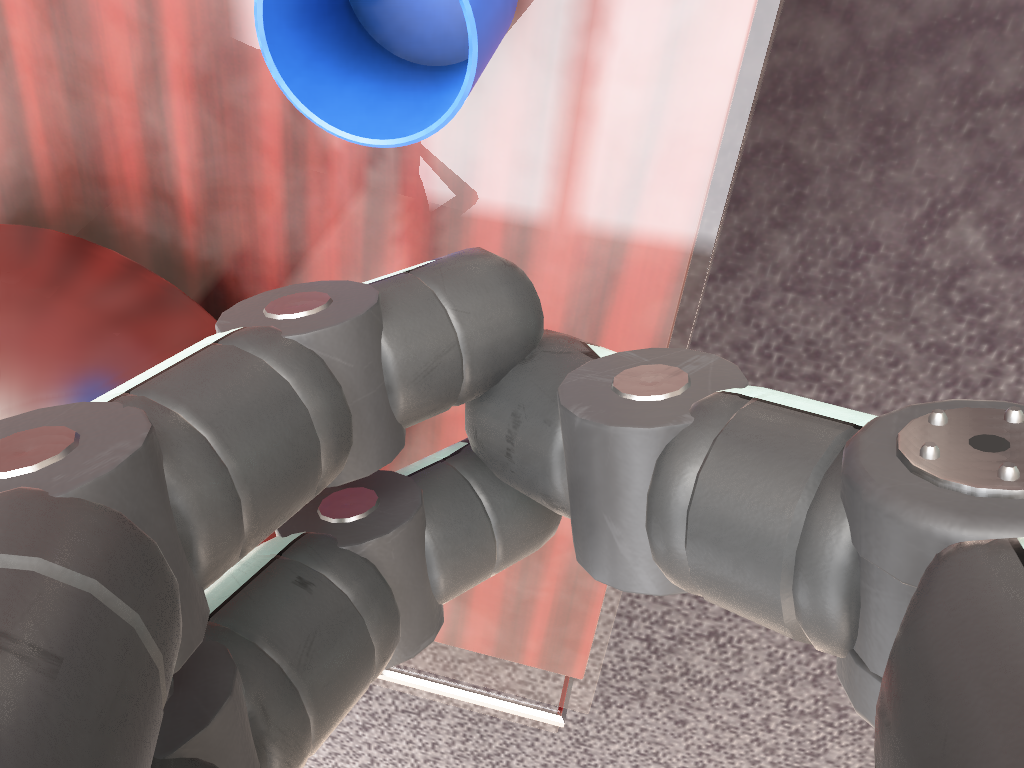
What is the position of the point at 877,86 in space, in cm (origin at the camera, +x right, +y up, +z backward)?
(44.2, 36.0, -118.1)

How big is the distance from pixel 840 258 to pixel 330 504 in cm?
129.3

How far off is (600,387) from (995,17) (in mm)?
1194

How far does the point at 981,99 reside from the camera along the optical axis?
1.163 meters

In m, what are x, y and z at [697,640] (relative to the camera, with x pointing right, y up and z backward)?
(0.355, -0.491, -1.868)

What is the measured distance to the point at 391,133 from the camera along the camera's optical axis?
403 mm

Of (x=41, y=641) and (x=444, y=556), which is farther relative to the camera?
(x=444, y=556)

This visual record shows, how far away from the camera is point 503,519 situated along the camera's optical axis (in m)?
0.144

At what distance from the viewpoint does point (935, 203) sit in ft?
4.107

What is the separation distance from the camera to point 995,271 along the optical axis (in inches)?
50.73

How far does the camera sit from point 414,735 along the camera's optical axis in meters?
2.302

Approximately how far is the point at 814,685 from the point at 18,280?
1719mm

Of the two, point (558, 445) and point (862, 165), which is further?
point (862, 165)

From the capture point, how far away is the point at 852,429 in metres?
0.106

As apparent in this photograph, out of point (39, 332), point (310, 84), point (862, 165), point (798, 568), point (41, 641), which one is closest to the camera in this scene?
point (41, 641)

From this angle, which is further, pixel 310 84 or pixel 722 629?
pixel 722 629

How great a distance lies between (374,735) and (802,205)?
166.6cm

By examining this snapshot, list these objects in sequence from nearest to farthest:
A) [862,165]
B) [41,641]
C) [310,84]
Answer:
[41,641]
[310,84]
[862,165]

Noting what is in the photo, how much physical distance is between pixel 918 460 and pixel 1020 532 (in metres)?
0.012

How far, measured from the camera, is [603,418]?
11.7cm

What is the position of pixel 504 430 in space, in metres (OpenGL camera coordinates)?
(-0.001, -0.006, -0.136)

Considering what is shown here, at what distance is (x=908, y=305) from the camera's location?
1.346 meters

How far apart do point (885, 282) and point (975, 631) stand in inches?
53.30
